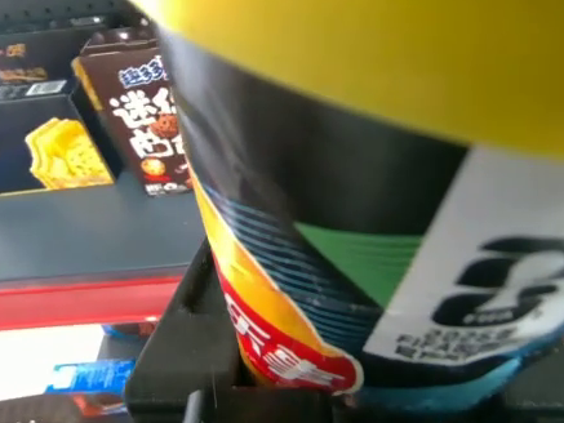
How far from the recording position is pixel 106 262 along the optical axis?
370 mm

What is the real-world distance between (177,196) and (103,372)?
359mm

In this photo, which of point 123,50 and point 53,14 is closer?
point 123,50

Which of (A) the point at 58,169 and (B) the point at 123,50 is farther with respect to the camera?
(A) the point at 58,169

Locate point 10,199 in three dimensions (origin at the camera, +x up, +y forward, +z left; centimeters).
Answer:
(1.2, 43.7, 27.4)

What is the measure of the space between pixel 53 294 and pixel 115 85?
0.590 feet

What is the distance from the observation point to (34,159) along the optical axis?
0.410 metres

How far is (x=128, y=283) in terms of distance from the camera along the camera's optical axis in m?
0.355

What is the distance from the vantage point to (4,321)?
1.214ft

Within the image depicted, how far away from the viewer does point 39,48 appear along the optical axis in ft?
1.541

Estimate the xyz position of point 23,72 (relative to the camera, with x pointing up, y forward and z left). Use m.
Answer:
(0.157, 0.488, 0.292)

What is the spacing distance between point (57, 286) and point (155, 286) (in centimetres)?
8.4

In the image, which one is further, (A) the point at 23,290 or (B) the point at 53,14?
(B) the point at 53,14

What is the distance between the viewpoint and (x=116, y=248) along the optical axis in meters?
0.379

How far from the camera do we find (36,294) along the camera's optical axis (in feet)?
1.181

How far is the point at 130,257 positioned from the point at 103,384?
1.110ft

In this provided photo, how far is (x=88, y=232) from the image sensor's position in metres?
0.396
